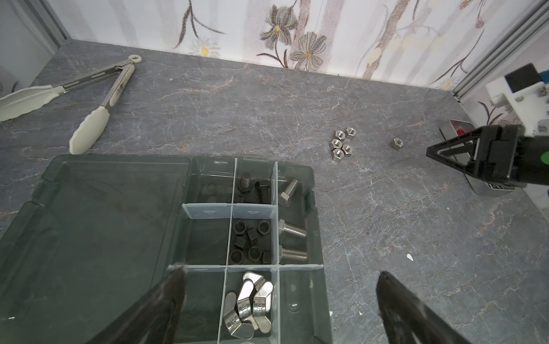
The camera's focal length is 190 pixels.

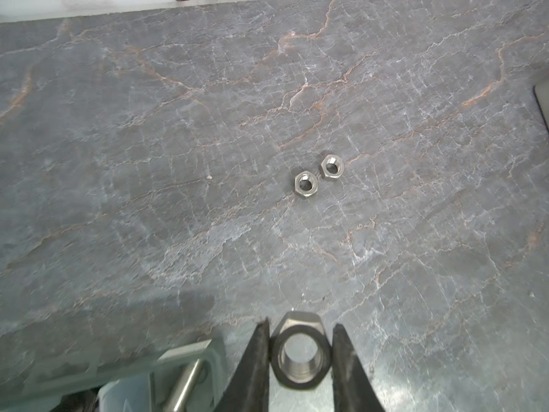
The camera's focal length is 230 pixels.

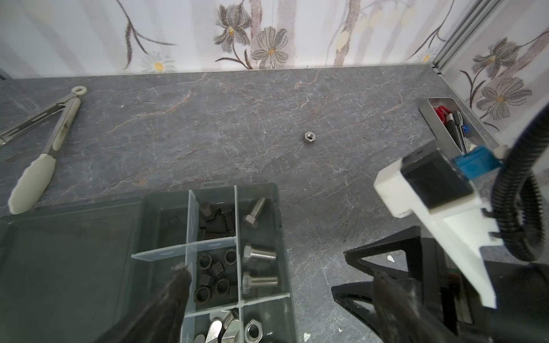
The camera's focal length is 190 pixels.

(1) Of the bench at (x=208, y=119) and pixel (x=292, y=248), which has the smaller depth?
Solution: Pixel (x=292, y=248).
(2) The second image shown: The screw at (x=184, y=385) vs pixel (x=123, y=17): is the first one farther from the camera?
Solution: No.
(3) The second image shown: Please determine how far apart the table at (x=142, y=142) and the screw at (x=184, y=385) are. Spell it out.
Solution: Twenty-one centimetres.
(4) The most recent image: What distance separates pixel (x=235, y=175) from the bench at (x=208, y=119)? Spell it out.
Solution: Fourteen centimetres.
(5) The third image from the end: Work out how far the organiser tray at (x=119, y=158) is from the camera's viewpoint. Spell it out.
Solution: Thirty-two centimetres.
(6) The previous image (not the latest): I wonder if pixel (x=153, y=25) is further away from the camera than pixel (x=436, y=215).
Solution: Yes.
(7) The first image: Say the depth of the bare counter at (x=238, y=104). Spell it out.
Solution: Forty-four centimetres.
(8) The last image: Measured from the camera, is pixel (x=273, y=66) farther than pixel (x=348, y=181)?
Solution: Yes.
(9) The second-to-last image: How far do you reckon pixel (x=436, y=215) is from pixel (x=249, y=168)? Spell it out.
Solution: Twenty-one centimetres.
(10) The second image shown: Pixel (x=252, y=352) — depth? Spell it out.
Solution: Eight centimetres.
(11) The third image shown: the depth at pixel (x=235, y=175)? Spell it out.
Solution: Thirty-six centimetres.
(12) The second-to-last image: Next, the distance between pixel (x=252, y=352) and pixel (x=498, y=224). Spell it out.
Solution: Thirty-one centimetres.
